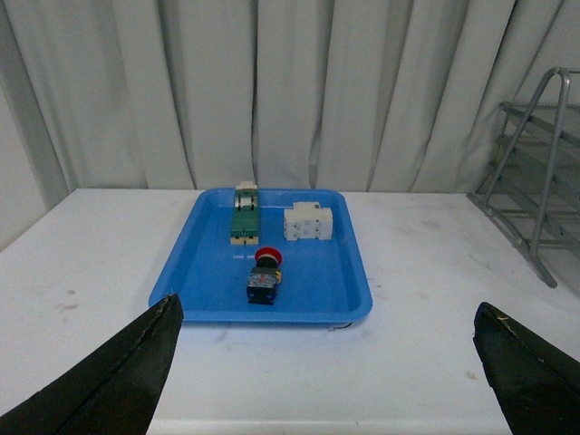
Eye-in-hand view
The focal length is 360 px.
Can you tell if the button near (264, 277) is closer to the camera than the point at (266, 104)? Yes
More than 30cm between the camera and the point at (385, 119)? Yes
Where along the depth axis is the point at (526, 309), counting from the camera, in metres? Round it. The point at (526, 309) sits about 0.48m away.
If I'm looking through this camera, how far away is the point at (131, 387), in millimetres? It's roughly 76mm from the lens.
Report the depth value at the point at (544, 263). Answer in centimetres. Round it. The depth is 56cm.
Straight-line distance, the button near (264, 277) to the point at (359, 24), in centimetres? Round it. Around 41cm.
